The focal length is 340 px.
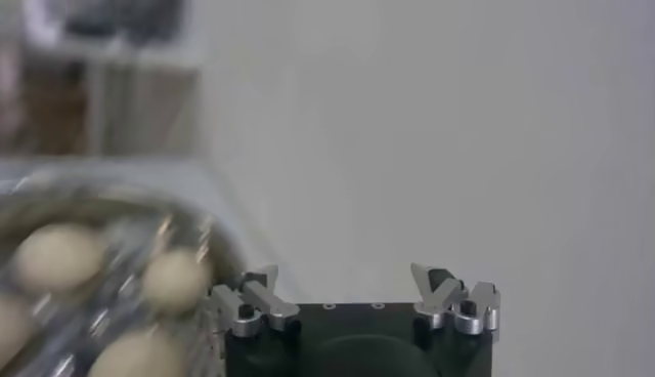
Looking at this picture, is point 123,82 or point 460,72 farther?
point 123,82

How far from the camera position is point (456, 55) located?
365 millimetres

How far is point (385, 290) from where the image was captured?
1.505ft

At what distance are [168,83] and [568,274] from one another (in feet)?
3.800

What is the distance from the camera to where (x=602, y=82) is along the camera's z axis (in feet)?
0.921

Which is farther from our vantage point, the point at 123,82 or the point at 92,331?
the point at 123,82

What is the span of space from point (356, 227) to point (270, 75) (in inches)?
15.92

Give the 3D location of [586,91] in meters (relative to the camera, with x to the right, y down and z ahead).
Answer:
(0.221, -0.089, 0.288)

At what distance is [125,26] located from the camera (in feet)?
3.292

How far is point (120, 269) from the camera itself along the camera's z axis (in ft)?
1.348

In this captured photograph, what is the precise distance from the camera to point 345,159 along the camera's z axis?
0.553m

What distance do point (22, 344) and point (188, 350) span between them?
0.475 feet

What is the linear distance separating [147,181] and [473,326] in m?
0.828

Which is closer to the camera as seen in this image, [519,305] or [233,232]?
[519,305]

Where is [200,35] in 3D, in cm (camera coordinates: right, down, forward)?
(-36.0, -44.0, 92.5)

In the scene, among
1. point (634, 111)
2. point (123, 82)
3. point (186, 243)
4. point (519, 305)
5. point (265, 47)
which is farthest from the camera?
point (123, 82)

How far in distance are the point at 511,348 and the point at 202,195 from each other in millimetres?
717

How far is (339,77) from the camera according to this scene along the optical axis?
0.568 meters

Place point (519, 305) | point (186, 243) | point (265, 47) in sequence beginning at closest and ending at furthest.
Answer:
point (519, 305) → point (186, 243) → point (265, 47)

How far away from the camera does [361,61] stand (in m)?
0.485

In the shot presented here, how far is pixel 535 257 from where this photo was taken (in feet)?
1.044

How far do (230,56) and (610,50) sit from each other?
29.70 inches

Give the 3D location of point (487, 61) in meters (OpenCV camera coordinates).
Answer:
(0.162, -0.136, 0.344)
